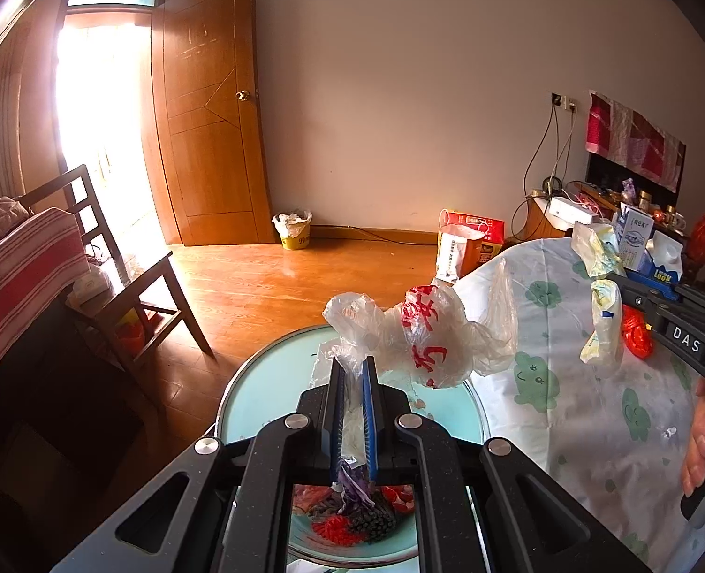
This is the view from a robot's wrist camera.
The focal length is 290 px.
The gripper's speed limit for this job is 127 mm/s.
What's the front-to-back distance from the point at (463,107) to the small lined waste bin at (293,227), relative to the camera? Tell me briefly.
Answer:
Close to 0.4 meters.
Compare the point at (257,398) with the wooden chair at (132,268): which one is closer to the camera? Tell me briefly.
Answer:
The closer one is the point at (257,398).
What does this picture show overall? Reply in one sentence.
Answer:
A gripper holds a crumpled clear plastic bag with red writing over a round pale-blue surface in a room with a wooden floor, a cloth-covered table and a doorway.
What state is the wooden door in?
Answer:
Open
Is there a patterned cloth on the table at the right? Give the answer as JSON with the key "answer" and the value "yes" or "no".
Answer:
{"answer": "yes"}
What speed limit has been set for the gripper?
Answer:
127 mm/s
